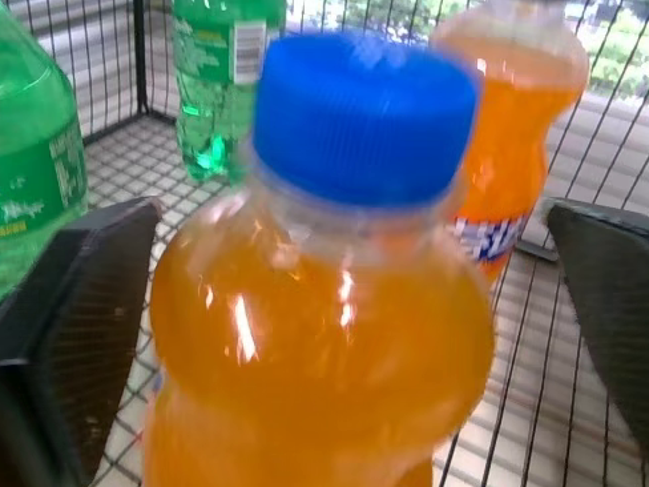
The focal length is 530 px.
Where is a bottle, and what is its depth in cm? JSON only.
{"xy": [294, 285], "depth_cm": 7.5}
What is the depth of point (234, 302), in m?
0.078
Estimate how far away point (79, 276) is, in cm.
6.9
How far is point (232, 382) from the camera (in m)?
0.082
